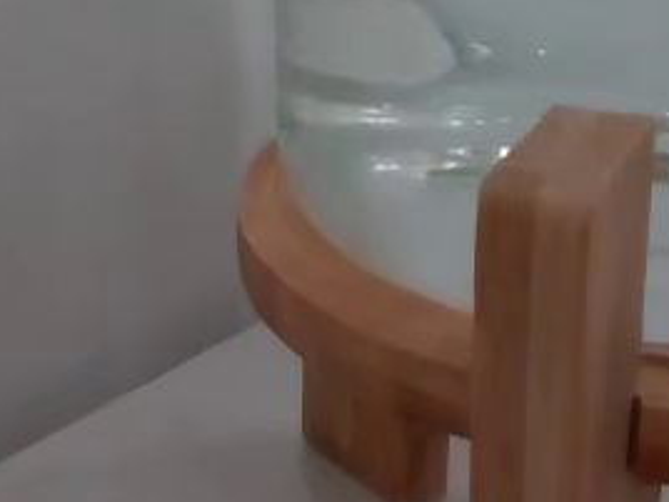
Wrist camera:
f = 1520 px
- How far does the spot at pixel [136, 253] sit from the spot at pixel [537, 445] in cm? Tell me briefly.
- Around 24 cm.
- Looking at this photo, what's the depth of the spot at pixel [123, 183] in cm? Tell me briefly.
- 40 cm, roughly.
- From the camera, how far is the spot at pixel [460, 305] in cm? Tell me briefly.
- Estimated at 23 cm.
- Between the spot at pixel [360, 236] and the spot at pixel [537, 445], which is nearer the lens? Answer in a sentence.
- The spot at pixel [537, 445] is nearer.
